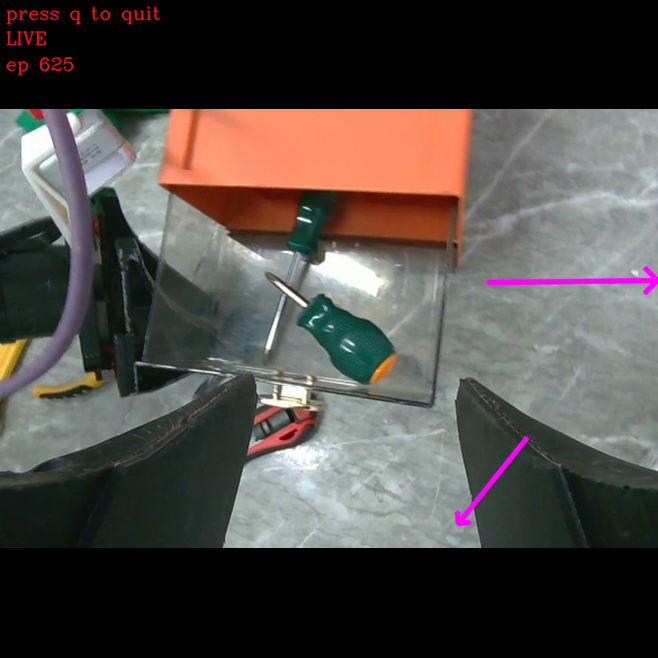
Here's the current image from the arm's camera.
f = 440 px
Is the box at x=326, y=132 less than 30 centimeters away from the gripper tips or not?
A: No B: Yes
B: Yes
